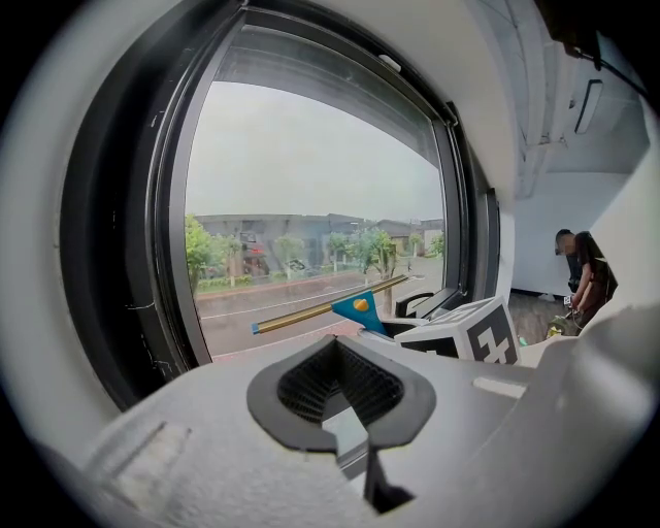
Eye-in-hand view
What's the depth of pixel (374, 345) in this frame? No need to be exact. About 3 in.
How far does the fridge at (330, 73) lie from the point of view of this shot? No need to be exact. I don't see the fridge anywhere in the frame.
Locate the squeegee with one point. (355, 306)
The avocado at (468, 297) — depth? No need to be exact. No avocado in view, so I can't say.
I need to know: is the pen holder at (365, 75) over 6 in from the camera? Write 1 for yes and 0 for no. I'd need a view that shows the pen holder, and this one doesn't.
